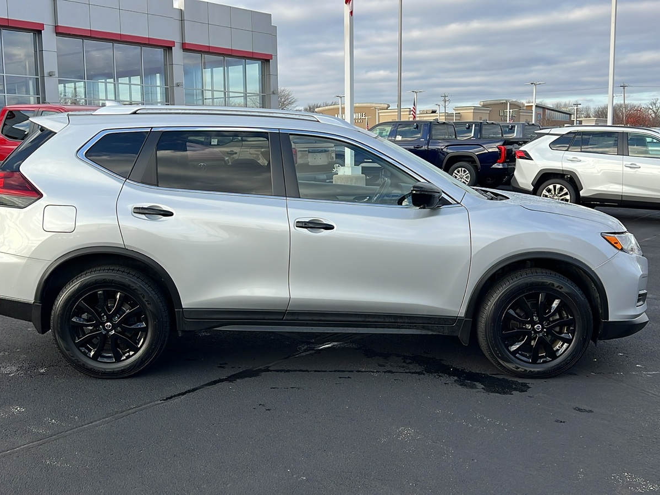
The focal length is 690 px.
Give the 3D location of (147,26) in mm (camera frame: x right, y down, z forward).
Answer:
(-9416, -11397, 35327)

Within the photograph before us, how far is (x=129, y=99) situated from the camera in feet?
116

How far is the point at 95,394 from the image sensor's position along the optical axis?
437 centimetres

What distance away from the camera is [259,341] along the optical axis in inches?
218

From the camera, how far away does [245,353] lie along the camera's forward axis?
5.23 metres

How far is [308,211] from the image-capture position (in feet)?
14.8

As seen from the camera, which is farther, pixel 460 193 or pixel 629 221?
pixel 629 221

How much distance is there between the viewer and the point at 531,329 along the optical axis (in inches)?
185

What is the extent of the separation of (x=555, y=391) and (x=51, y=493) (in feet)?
10.1

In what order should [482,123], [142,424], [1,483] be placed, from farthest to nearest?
[482,123]
[142,424]
[1,483]

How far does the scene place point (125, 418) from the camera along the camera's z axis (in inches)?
157

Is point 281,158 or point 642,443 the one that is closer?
point 642,443

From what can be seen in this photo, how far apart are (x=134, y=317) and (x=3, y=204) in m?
1.14

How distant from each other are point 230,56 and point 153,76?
535cm

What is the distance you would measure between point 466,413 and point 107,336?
237 centimetres

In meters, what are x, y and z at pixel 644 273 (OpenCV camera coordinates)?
(2.17, 0.18, 4.79)

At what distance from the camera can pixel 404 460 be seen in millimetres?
3530

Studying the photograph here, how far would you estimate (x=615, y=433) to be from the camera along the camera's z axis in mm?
3900

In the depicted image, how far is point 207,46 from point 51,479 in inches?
1473

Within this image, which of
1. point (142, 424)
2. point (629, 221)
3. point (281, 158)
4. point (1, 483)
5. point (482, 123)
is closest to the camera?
point (1, 483)

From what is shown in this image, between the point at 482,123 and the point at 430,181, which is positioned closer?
the point at 430,181

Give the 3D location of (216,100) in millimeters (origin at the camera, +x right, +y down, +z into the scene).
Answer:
(-6524, -8418, 39456)

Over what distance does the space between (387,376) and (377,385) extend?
19 cm
